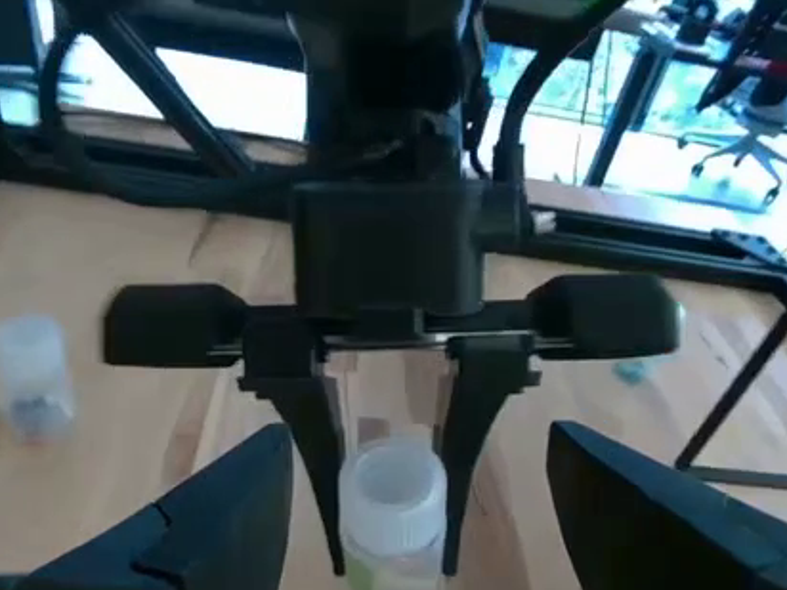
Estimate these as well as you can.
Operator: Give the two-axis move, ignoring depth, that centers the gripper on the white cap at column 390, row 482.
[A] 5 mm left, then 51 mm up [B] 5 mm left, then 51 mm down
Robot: B
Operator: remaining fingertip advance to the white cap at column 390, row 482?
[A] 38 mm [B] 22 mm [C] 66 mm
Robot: C
